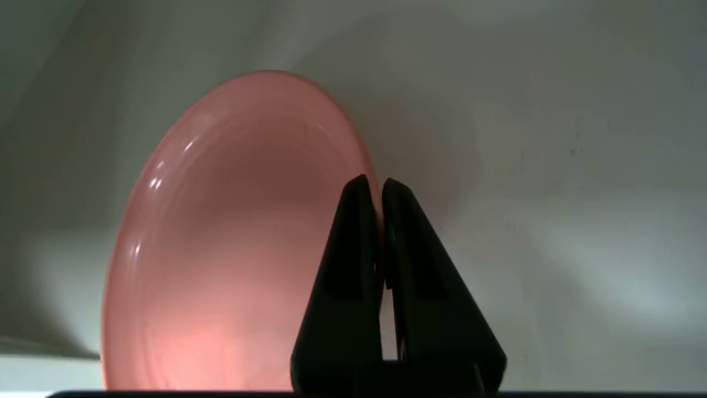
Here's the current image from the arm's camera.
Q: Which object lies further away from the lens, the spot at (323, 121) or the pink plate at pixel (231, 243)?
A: I think the pink plate at pixel (231, 243).
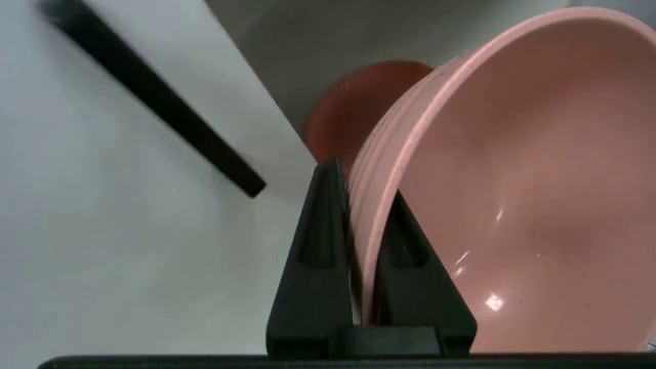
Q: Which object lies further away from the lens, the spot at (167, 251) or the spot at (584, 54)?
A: I think the spot at (167, 251).
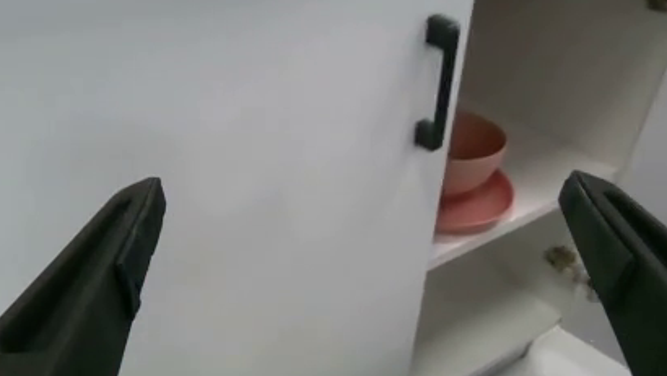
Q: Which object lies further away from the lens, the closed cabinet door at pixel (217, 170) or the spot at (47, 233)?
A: I think the closed cabinet door at pixel (217, 170).
